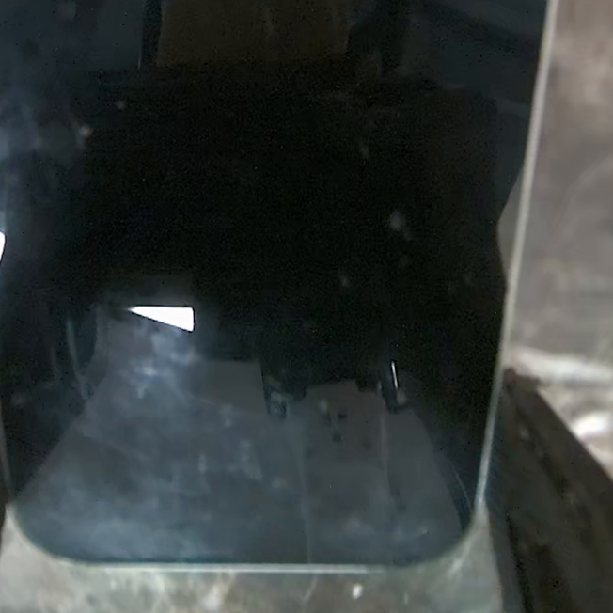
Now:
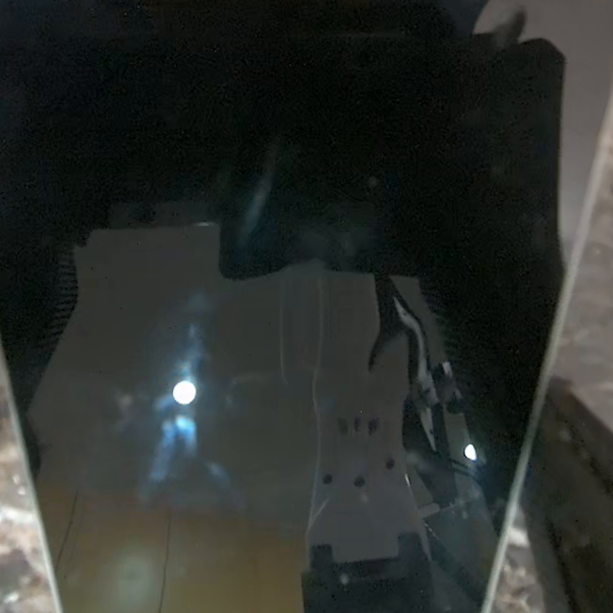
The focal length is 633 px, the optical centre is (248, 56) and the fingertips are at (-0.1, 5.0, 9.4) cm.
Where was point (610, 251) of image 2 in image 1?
[549, 136]
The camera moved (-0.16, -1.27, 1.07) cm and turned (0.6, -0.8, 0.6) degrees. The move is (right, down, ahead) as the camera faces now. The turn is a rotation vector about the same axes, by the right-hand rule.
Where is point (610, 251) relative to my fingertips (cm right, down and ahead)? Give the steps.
Same point in image 1: (549, 136)
Lens distortion: small
With the camera's turn undone = (549, 136) rotated by (-0.6, 0.8, -0.6) degrees = (561, 140)
Disparity in y = 140 - 251 = -111 px
Pixels from centre = 140 - 56 = 84 px
Depth = (focal length * move down - pixels from centre * move ahead) / disparity = (633 * (-1.27) - 84 * 1.07) / (-111) = (-803.91 - 89.88) / (-111) = -893.79 / (-111) = 8.1 cm
Right of the camera: about 4.6 cm
Down from the camera: about 2.3 cm
Offset = (right, down, depth) - fingertips = (4.6, 2.3, 8.1) - (-0.1, 5.0, 9.4) = (4.7, -2.7, -1.3) cm
Between the fingers? no
